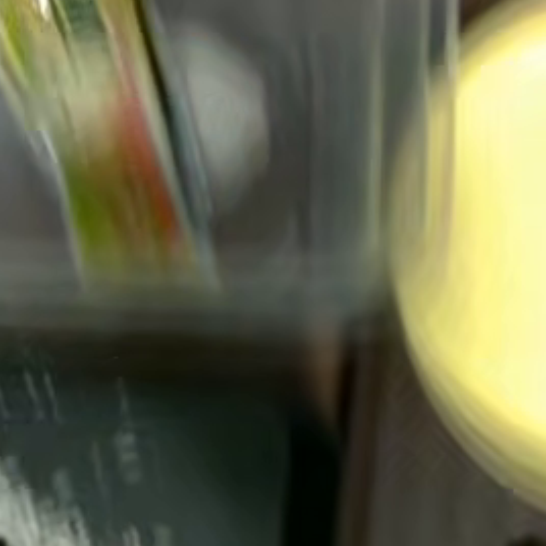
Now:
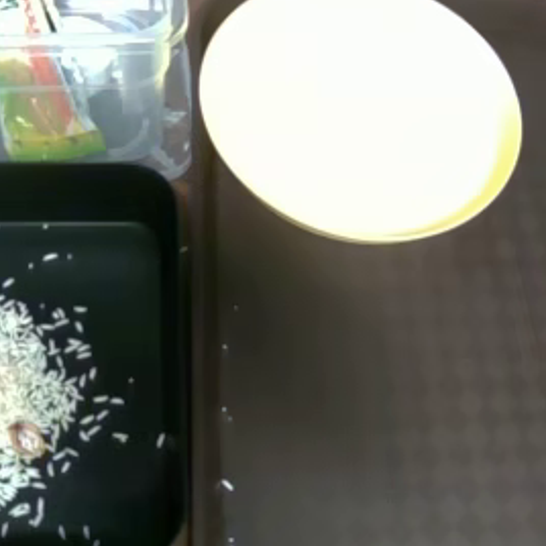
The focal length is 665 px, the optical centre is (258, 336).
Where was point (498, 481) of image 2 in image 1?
out of view
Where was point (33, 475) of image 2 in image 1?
out of view
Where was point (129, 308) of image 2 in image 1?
[233, 539]
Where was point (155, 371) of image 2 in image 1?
out of view
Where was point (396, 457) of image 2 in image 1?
out of view
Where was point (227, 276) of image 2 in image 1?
[379, 499]
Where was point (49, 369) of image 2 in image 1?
out of view
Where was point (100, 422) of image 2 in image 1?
out of view
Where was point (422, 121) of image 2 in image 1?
out of view
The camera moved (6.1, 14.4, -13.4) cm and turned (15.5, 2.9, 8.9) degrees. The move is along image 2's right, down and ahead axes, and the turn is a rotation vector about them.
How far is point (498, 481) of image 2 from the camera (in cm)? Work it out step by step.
Match in image 1: out of view, so can't triangulate
Estimated depth ≈ 32.6 cm
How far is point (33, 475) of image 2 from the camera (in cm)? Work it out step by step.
Match in image 1: out of view, so can't triangulate
Estimated depth ≈ 30.1 cm
